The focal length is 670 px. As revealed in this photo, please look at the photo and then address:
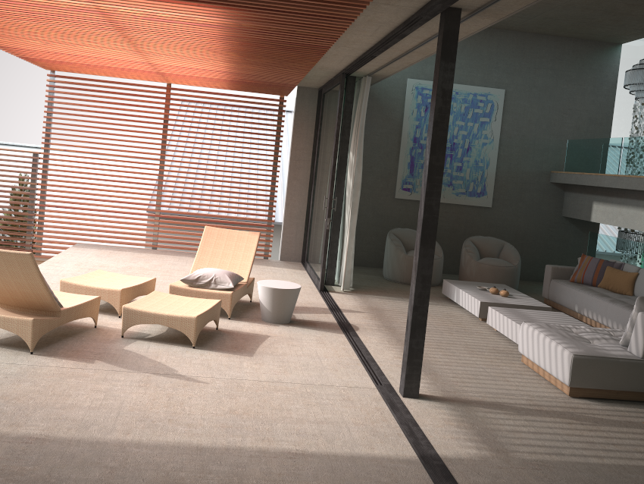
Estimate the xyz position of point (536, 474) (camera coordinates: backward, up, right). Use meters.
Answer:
(-4.14, -1.37, 1.27)

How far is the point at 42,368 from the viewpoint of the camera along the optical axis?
16.4ft

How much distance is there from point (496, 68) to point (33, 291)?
28.9ft

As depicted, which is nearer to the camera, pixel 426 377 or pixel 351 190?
pixel 426 377

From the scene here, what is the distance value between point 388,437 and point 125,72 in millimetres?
7370

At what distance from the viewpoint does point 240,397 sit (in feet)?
16.0

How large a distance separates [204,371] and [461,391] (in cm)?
207

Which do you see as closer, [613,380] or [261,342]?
[613,380]

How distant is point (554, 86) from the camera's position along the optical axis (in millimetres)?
11667

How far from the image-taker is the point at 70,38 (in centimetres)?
695

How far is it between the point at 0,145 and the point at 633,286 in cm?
1688

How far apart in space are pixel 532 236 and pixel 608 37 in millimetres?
3605

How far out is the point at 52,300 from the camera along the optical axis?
5439mm

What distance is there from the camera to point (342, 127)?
9.27 metres

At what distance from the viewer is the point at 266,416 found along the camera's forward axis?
458cm

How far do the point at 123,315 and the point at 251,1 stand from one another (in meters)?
3.01

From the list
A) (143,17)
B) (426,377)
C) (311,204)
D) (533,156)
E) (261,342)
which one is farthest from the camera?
(533,156)

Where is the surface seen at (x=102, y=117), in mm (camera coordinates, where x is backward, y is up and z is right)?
(-10822, 2043, -3625)

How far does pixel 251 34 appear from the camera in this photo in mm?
5687

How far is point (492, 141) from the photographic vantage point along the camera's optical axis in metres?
11.6

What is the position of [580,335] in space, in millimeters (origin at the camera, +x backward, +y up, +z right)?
(-6234, -839, 2338)

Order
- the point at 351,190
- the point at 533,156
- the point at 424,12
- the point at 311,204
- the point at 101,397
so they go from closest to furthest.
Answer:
1. the point at 101,397
2. the point at 424,12
3. the point at 351,190
4. the point at 311,204
5. the point at 533,156

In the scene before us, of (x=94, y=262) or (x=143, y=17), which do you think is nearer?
(x=143, y=17)
